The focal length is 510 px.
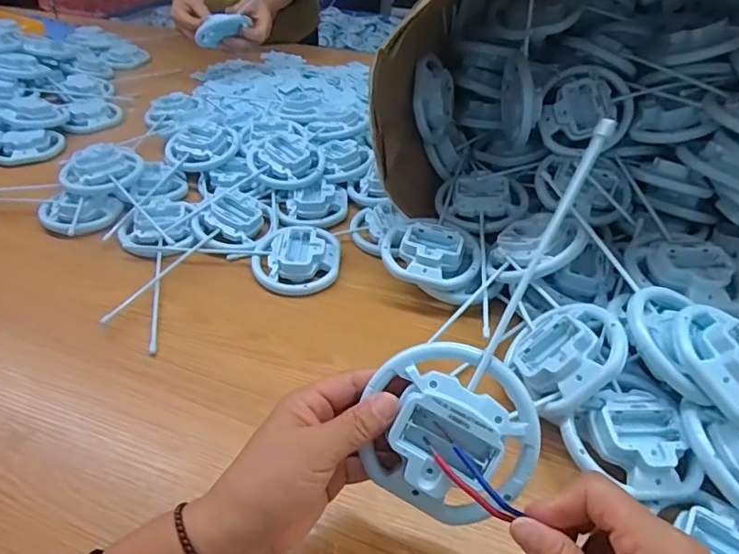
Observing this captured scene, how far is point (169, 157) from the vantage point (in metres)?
0.744

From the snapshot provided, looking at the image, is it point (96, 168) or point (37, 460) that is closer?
point (37, 460)

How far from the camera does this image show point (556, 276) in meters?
0.525

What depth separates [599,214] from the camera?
0.598 metres

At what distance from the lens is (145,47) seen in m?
1.281

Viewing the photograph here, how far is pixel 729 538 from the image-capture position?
36.5cm

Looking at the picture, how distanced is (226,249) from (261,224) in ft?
0.188

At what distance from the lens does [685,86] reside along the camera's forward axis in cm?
57.9

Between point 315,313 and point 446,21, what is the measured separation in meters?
0.427

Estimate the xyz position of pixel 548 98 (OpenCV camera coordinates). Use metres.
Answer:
(0.208, -0.209, 0.617)

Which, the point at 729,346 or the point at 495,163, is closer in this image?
the point at 729,346

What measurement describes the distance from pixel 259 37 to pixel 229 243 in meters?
0.561

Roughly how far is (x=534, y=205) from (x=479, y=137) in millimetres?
157

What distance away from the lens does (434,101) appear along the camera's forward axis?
612 mm

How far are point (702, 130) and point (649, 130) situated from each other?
0.160 feet

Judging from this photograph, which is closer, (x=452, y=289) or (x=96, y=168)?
(x=452, y=289)

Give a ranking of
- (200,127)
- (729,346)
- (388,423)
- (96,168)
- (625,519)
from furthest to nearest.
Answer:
(200,127), (96,168), (729,346), (388,423), (625,519)

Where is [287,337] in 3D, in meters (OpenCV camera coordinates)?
(-0.085, 0.063, 0.526)

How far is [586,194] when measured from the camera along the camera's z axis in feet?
1.932

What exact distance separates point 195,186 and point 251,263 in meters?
0.234

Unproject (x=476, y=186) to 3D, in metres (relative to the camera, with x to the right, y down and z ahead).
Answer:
(0.125, -0.108, 0.617)

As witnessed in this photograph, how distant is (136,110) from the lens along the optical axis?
972mm

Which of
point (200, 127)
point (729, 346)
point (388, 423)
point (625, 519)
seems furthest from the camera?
point (200, 127)
